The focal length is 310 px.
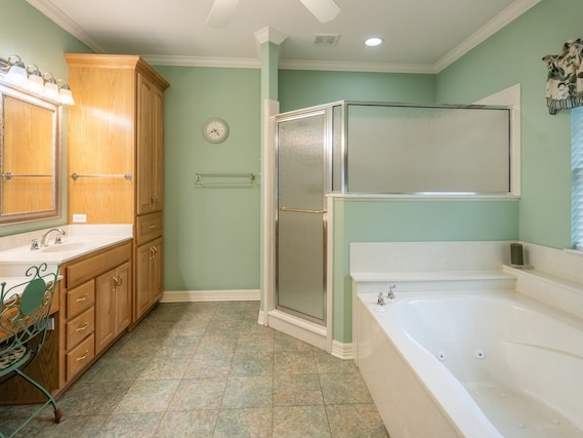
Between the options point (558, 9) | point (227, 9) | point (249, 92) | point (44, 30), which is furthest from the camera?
point (249, 92)

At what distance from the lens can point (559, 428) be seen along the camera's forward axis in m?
1.44

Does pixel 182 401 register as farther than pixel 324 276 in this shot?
No

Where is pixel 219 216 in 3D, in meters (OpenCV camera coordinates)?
(-0.80, -0.02, 3.46)

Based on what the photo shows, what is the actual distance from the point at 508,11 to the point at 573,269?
197 cm

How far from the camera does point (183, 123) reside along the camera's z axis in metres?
3.40

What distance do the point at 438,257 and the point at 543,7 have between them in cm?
187

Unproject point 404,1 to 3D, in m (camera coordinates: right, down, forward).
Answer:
(0.86, -1.65, 2.34)

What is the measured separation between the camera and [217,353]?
2.38 m

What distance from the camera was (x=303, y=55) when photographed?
328 cm

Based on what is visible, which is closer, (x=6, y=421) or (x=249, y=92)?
(x=6, y=421)

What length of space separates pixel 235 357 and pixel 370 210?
4.90 ft

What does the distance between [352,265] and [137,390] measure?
1.63 m

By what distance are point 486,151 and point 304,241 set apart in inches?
63.2

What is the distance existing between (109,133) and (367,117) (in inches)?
85.9

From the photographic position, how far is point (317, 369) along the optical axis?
2.14 metres

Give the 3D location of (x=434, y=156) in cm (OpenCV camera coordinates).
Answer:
(112, -49, 239)

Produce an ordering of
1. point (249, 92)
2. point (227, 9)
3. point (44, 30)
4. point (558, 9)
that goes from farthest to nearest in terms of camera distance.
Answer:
point (249, 92) → point (44, 30) → point (558, 9) → point (227, 9)

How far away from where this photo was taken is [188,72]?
338 centimetres

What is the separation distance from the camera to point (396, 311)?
74.2 inches

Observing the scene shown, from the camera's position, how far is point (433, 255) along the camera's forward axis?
2.36m

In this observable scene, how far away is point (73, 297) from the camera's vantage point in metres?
1.92

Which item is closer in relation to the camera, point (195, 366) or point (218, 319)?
point (195, 366)
